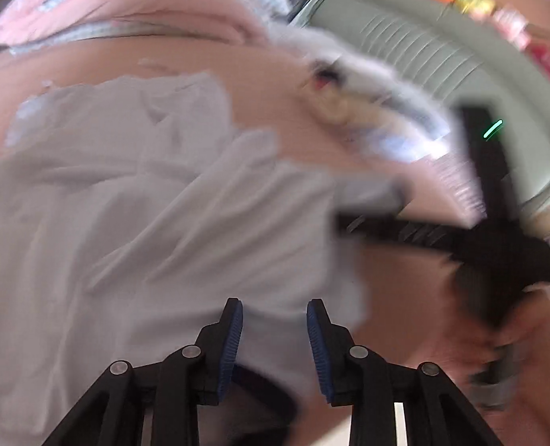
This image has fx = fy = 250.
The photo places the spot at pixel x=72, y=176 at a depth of 6 inches.
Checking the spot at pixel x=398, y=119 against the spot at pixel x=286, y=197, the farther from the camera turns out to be the spot at pixel x=398, y=119.
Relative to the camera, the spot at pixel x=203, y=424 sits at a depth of 4 inches.
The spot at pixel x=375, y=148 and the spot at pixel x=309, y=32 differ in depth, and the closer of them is the spot at pixel x=375, y=148.
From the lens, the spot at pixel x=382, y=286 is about 8 inches away.
